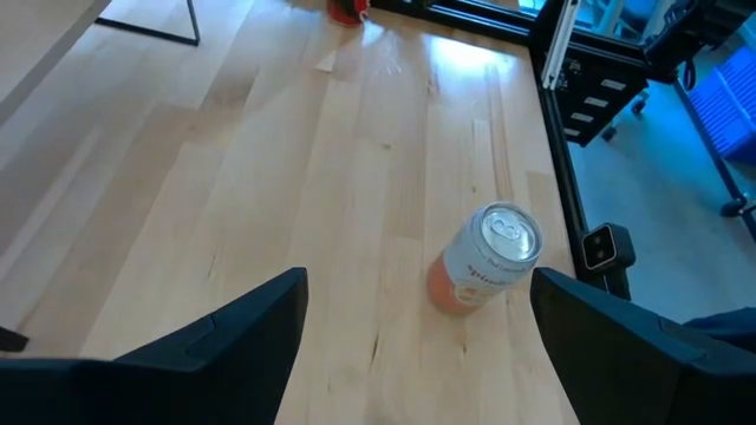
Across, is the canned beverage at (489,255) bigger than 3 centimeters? Yes.
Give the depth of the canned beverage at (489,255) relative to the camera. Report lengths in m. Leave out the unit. 0.295
